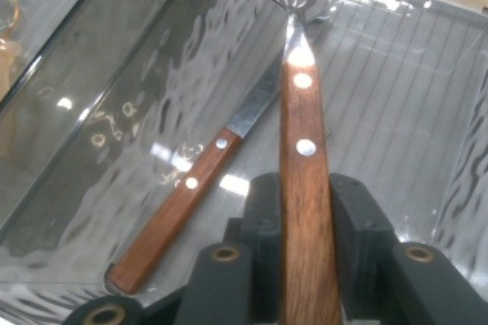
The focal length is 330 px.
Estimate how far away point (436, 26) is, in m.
0.220
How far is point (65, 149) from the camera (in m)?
0.114
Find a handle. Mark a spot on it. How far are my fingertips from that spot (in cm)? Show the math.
Where the fingertips would meet: pixel (300, 197), depth ≈ 11.2 cm
Handle: pixel (131, 272), depth ≈ 16.4 cm
Forward = object depth - fingertip depth = 16.4 - 11.2 = 5.2 cm
Right of the fingertips ≈ -7.9 cm
Down from the fingertips ≈ 4.0 cm
Straight-line distance = √(forward² + right² + down²) = √(5.2² + (-7.9)² + 4.0²) = 10.3 cm
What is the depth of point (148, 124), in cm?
15.5
